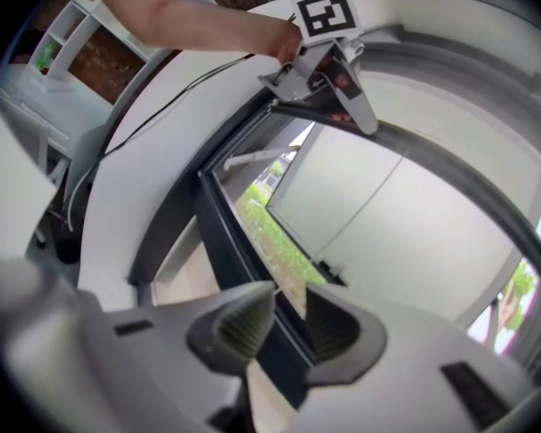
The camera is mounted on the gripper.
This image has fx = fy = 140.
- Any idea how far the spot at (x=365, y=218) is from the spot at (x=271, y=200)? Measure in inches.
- 15.3 in
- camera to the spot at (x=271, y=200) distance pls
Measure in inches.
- 24.7 in
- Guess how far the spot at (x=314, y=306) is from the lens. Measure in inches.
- 3.4 in
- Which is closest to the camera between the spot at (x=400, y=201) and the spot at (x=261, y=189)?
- the spot at (x=400, y=201)
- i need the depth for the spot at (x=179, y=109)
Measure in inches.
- 12.2 in
